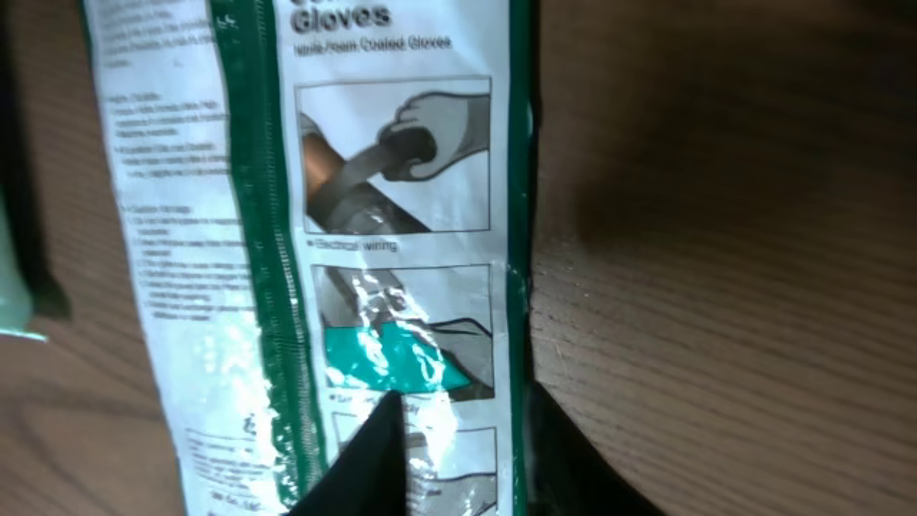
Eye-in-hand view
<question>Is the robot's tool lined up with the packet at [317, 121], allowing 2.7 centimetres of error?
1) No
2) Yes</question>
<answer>1</answer>
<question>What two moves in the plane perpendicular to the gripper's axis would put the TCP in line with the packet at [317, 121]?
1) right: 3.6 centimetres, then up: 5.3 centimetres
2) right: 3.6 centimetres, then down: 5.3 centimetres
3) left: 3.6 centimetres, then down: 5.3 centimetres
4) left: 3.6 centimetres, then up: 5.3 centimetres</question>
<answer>4</answer>
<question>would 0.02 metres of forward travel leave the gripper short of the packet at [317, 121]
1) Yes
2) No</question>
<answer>1</answer>
